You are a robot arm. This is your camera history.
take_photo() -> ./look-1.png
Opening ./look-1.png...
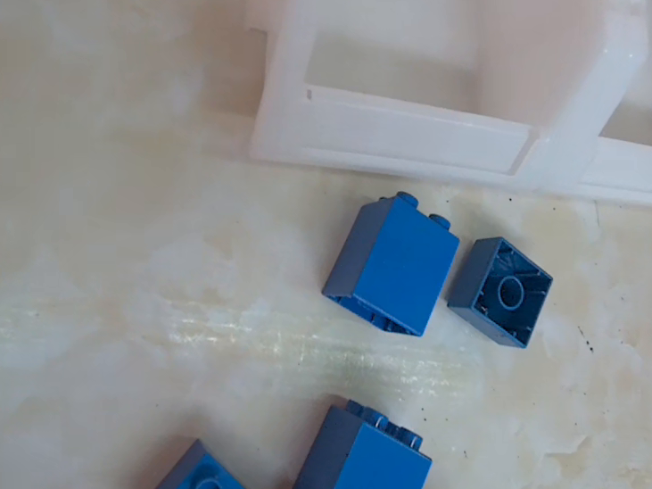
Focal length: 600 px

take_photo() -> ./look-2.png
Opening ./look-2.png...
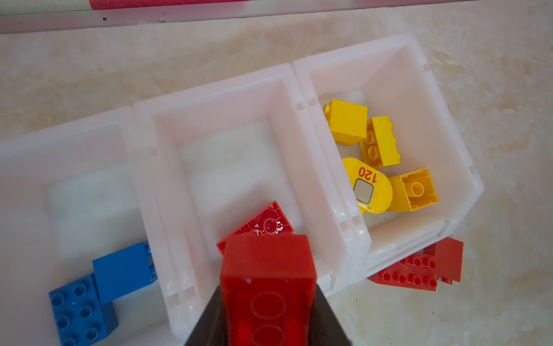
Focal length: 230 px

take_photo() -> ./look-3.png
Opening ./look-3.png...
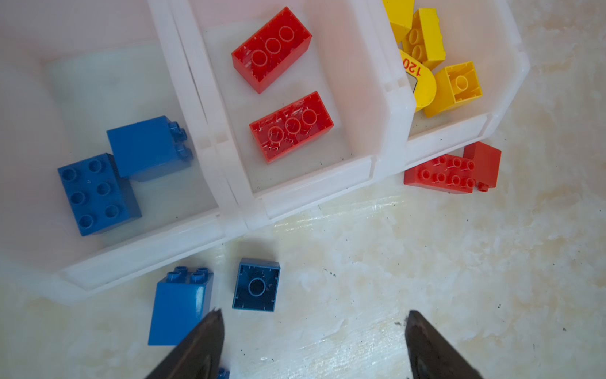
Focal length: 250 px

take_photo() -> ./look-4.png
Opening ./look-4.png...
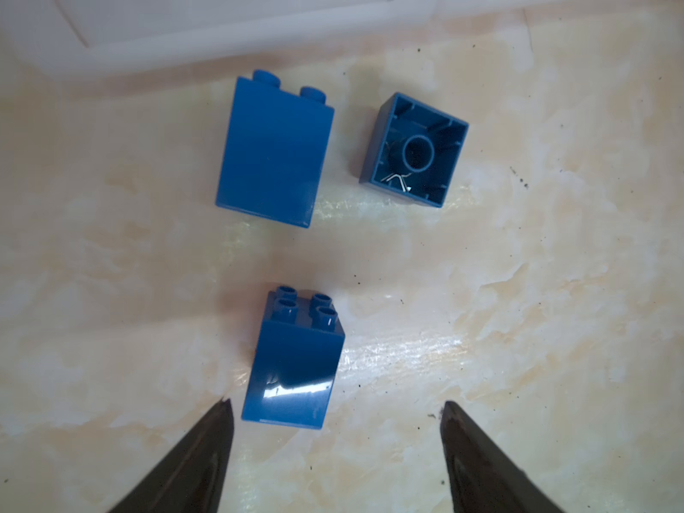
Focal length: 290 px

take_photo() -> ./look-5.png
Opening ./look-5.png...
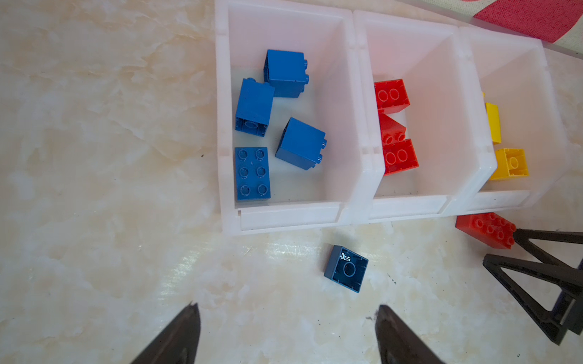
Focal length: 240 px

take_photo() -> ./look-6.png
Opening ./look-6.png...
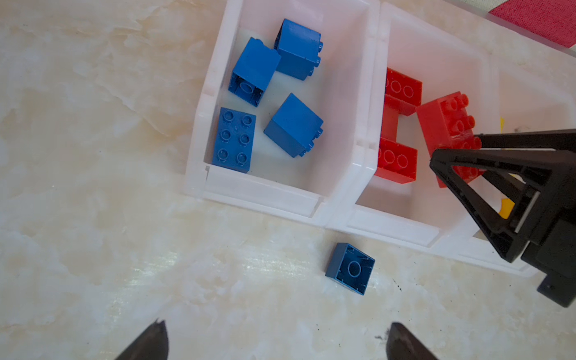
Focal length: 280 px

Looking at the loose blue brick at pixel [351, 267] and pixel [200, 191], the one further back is the loose blue brick at pixel [351, 267].
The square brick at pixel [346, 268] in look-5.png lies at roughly 23.9 cm from the camera.
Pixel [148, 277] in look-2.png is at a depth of 18.0 cm.
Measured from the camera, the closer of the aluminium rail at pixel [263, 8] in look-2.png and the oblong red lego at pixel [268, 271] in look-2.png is the oblong red lego.
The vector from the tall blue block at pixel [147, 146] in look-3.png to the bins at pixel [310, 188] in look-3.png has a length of 11.6 cm.
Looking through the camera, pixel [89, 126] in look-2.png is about 14.5 cm away.
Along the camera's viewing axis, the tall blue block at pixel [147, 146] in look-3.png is 17.4 cm out.
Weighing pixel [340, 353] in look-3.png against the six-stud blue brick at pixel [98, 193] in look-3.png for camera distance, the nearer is the six-stud blue brick at pixel [98, 193] in look-3.png.
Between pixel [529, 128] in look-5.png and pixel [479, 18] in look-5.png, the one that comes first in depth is pixel [529, 128] in look-5.png.
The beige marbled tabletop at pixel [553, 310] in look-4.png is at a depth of 16.0 cm.
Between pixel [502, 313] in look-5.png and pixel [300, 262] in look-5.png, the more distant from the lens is pixel [502, 313] in look-5.png.
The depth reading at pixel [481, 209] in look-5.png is 26.7 cm.
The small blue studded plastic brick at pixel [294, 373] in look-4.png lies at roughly 10.6 cm from the camera.
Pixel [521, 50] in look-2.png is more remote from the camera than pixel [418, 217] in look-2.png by 9.4 cm.
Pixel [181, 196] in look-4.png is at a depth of 11.7 cm.
